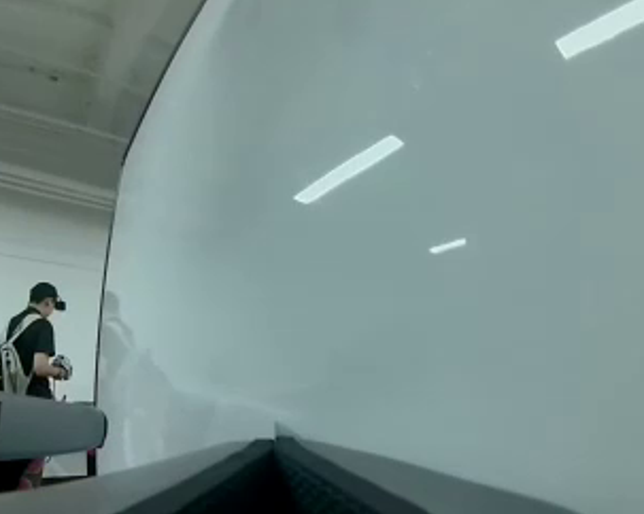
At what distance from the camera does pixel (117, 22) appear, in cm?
193.6 cm, roughly.
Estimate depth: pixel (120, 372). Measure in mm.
Somewhere near 343 mm.
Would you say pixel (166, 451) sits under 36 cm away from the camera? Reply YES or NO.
YES
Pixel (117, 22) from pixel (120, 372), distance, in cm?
Around 290.5 cm, point to point.
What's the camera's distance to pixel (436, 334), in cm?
Looks like 8.0 cm.
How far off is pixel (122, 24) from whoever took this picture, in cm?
Depth: 196.1 cm.
